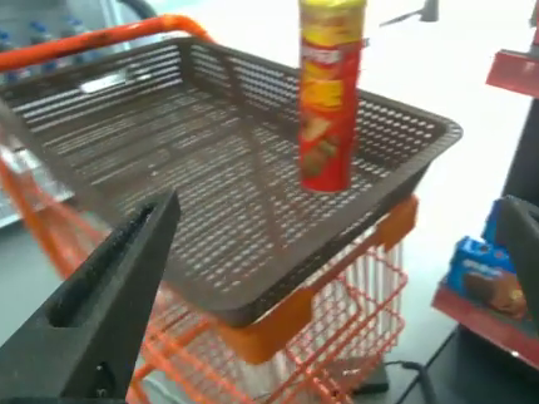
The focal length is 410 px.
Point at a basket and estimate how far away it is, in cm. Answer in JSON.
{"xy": [156, 163], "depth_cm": 54.9}
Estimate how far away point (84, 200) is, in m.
0.382
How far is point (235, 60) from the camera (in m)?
0.606
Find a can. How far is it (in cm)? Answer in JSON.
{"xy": [331, 94], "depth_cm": 39.8}
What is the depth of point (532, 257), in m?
0.110
